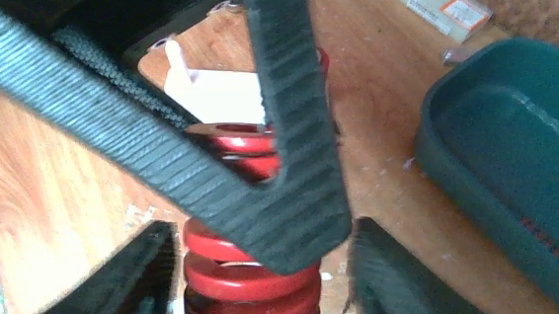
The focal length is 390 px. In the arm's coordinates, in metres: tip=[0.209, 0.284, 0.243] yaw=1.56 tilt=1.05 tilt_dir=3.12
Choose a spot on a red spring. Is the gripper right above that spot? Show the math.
Red spring: at (237, 301)
Going straight down, the gripper lands at: (265, 237)
Offset right in the image ≈ -0.005 m
Offset up in the image ≈ -0.017 m
Image right, in the arm's axes = (cos(yaw), sin(yaw)) = (cos(1.56), sin(1.56)) = (0.011, 1.000)
Image up, in the arm's axes = (-sin(yaw), cos(yaw)) = (-1.000, 0.011)
Move = offset right × image right + offset up × image up = -0.005 × (0.011, 1.000) + (-0.017) × (-1.000, 0.011) = (0.017, -0.005) m
Target = tip + move = (0.209, 0.284) + (0.017, -0.005) = (0.226, 0.279) m
Length of the move = √(0.017² + (-0.005)²) = 0.018 m
Lined up (within 0.02 m)? 0.018 < 0.02, so yes
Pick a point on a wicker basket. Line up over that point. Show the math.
Wicker basket: at (533, 0)
Going straight down, the gripper lands at: (265, 237)
Offset right in the image ≈ 0.268 m
Offset up in the image ≈ 0.270 m
Image right, in the arm's axes = (cos(yaw), sin(yaw)) = (cos(1.56), sin(1.56)) = (0.011, 1.000)
Image up, in the arm's axes = (-sin(yaw), cos(yaw)) = (-1.000, 0.011)
Move = offset right × image right + offset up × image up = 0.268 × (0.011, 1.000) + 0.270 × (-1.000, 0.011) = (-0.267, 0.271) m
Target = tip + move = (0.209, 0.284) + (-0.267, 0.271) = (-0.058, 0.555) m
Length of the move = √((-0.267)² + 0.271²) = 0.380 m
Lined up already (within 0.02 m)? 0.380 ≥ 0.02, so no
